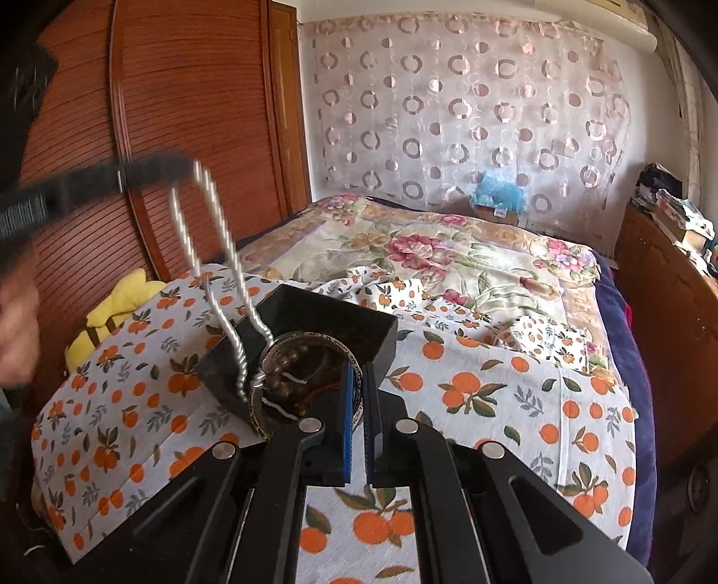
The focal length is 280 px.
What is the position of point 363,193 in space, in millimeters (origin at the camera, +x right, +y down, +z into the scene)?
(44, -868, 2085)

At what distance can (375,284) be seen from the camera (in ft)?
2.244

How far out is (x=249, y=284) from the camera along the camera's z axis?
381 mm

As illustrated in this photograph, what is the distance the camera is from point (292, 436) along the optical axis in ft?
0.238

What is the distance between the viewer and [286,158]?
3.870 ft

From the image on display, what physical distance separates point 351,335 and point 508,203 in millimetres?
1745

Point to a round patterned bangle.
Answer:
[269, 355]

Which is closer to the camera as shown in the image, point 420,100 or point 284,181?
point 284,181

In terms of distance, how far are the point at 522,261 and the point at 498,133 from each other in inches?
42.38

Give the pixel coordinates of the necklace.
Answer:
[227, 240]

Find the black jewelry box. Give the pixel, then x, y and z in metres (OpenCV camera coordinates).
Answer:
(314, 324), at (-0.043, 0.021, 0.275)

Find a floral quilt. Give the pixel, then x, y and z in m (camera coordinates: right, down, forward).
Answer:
(449, 256), at (0.337, -0.170, 0.969)

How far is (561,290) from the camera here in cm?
77.4

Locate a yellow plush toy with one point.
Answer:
(116, 306)

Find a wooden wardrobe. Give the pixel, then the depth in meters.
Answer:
(179, 112), 0.622 meters

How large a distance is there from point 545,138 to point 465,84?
61.6 centimetres

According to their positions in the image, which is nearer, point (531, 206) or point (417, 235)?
point (417, 235)

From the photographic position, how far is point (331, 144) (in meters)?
1.921

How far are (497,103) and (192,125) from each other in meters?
1.693

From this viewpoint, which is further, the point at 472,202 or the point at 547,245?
the point at 472,202

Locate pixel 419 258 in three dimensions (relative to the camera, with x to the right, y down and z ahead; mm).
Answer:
(219, -156, 959)

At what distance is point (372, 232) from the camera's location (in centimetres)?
116.2

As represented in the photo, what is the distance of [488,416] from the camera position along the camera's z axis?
8.10 inches
